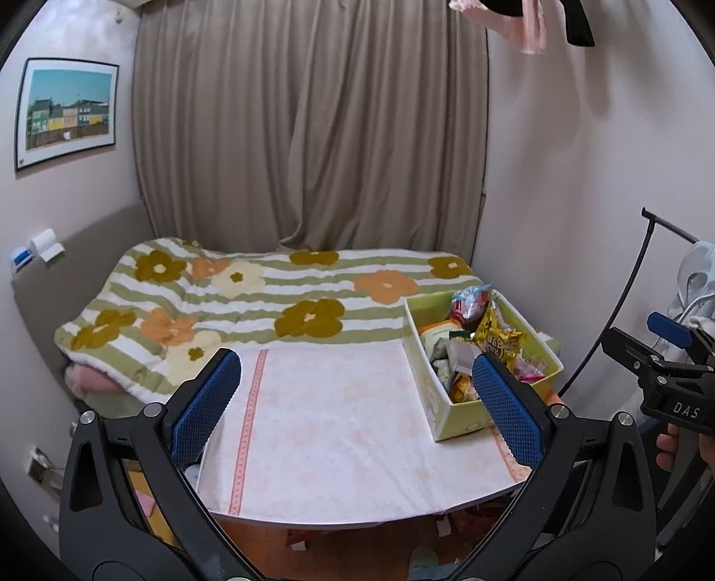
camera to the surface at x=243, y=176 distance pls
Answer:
143.8 centimeters
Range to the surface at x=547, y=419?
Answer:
6.4 centimeters
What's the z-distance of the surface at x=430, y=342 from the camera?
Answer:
52.4 centimeters
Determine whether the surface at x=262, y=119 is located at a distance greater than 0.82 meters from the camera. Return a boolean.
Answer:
true
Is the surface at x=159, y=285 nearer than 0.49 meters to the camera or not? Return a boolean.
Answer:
false
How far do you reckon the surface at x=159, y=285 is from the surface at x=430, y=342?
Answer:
116.7 centimeters
